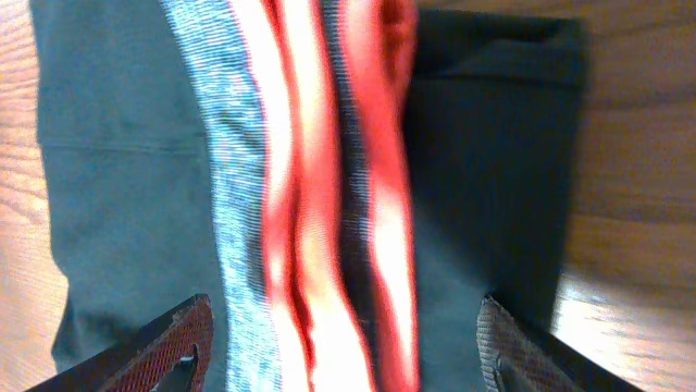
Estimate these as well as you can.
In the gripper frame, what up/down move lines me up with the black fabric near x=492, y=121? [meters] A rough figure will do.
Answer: up: 0.05 meters
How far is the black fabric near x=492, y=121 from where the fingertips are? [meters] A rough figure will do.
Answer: ~0.07 meters
